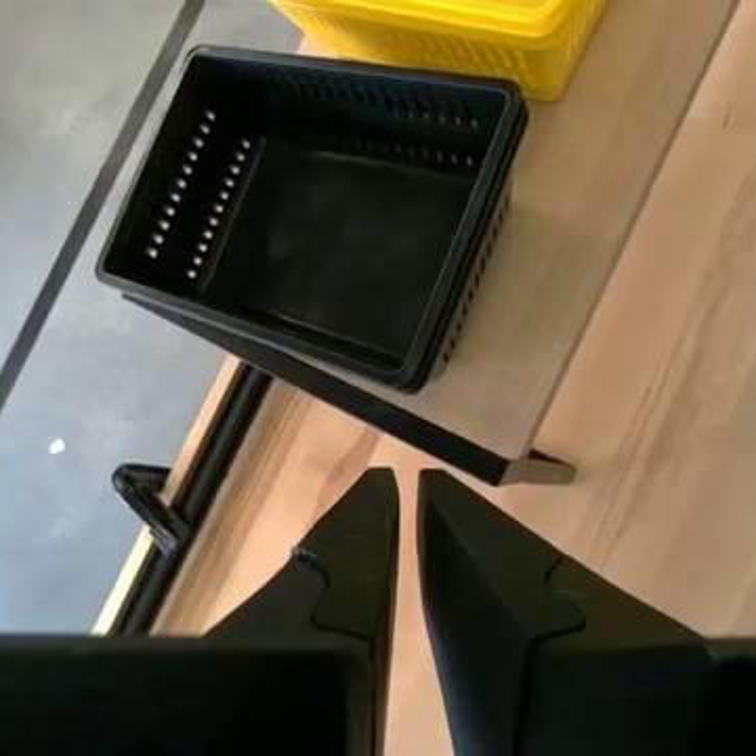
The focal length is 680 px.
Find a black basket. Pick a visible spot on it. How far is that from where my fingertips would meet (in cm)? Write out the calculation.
Where the fingertips would meet: pixel (419, 503), depth ≈ 11.0 cm
Black basket: pixel (320, 200), depth ≈ 34.0 cm
Ahead = object depth - fingertip depth = 34.0 - 11.0 = 23.0 cm
Right of the fingertips ≈ -2.8 cm
Down from the fingertips ≈ -11.1 cm
Total distance = sqrt(ahead^2 + right^2 + down^2) = sqrt(23.0^2 + (-2.8)^2 + (-11.1)^2) = 25.7 cm
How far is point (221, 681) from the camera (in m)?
0.034
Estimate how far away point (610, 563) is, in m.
0.384
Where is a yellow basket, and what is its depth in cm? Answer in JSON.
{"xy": [515, 40], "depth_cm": 25.8}
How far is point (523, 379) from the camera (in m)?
0.276
